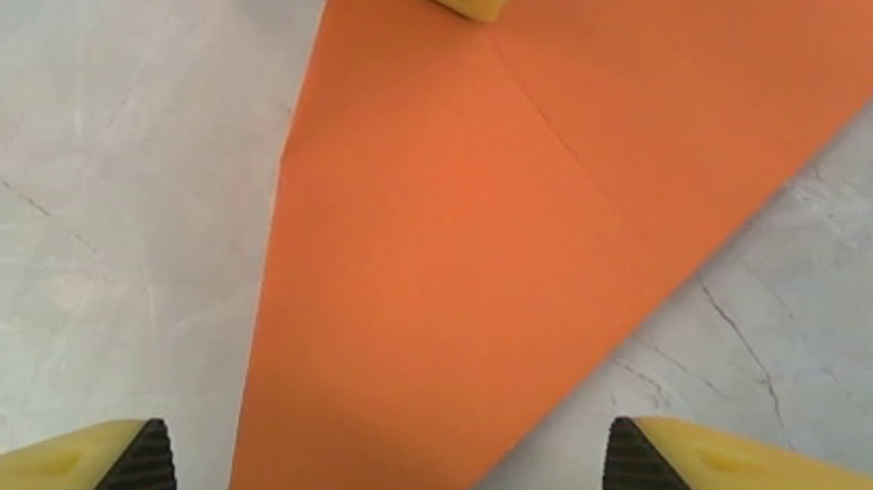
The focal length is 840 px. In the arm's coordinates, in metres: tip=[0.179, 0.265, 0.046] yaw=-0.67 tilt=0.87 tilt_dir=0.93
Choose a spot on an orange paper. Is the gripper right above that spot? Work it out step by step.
Orange paper: pixel (501, 190)
Spot straight below the gripper: (399, 474)
Offset right in the picture ≈ 0.018 m
Offset up in the picture ≈ 0.042 m
Picture right, in the arm's axes = (cos(yaw), sin(yaw)) = (cos(-0.67), sin(-0.67)) = (0.784, -0.621)
Picture up, in the arm's axes = (-sin(yaw), cos(yaw)) = (0.621, 0.784)
Move = offset right × picture right + offset up × picture up = 0.018 × (0.784, -0.621) + 0.042 × (0.621, 0.784) = (0.040, 0.022) m
Target = tip + move = (0.179, 0.265) + (0.040, 0.022) = (0.219, 0.287) m
Distance to move = √(0.040² + 0.022²) = 0.046 m
Lined up (within 0.02 m)? 0.046 ≥ 0.02, so no
